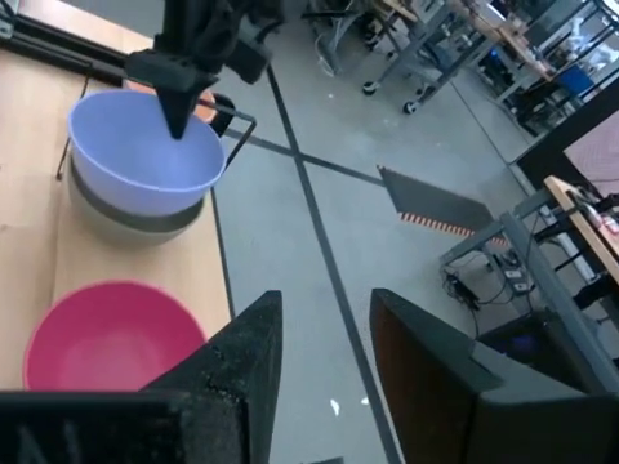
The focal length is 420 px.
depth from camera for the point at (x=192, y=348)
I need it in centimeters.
About 38.9 cm.
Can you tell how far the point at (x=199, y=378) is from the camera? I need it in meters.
About 0.061 m.
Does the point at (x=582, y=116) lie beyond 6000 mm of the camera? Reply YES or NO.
NO.
